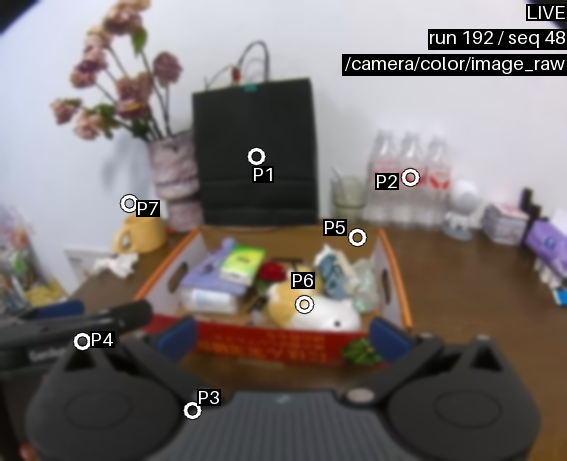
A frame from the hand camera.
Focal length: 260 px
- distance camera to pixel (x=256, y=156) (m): 0.49
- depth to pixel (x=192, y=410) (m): 0.05
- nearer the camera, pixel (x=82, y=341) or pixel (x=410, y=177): pixel (x=82, y=341)
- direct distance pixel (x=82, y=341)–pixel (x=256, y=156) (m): 0.48
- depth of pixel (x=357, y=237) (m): 0.43
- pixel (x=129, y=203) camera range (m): 0.75
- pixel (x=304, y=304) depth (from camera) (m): 0.31
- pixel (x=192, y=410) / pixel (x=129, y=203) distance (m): 0.88
